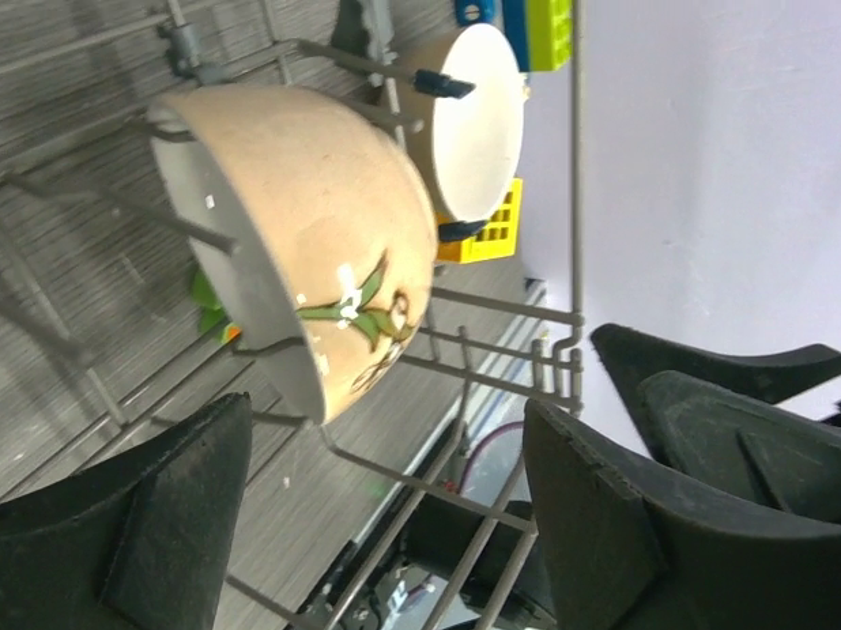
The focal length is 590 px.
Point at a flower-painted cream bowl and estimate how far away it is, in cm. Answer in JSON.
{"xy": [287, 177], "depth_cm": 14.8}
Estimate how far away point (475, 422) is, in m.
0.58
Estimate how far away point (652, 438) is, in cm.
20.7
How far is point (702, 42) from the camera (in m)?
0.44
